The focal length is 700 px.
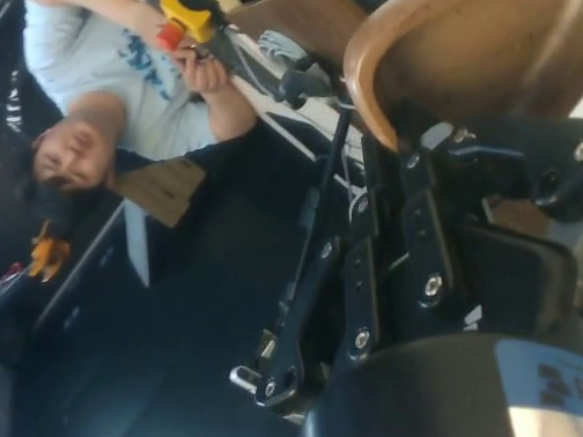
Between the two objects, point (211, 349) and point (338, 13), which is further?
point (211, 349)

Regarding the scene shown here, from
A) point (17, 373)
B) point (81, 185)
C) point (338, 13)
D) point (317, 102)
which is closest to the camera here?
point (338, 13)

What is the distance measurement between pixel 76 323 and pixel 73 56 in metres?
2.714

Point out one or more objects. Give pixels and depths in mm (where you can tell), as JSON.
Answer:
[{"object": "brown wooden cup", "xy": [488, 41]}, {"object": "person", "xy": [95, 88], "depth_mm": 1772}]

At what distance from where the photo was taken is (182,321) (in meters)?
3.035

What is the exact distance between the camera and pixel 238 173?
11.384ft

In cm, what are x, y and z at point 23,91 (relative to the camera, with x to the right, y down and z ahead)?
(-71.5, -33.8, 193.6)

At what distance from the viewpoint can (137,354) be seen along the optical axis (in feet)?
10.431

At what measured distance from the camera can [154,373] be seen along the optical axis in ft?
9.609

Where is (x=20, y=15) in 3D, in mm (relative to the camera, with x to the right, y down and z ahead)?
(-1413, -1058, 3791)

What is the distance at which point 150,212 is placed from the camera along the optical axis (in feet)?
10.862

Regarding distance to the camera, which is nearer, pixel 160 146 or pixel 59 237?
pixel 160 146

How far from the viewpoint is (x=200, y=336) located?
283.8 cm

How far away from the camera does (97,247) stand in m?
4.763

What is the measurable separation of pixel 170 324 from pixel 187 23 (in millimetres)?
2157

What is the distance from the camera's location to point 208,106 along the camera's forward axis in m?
1.701

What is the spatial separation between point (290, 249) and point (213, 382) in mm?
595

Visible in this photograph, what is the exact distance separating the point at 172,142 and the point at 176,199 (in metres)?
1.550
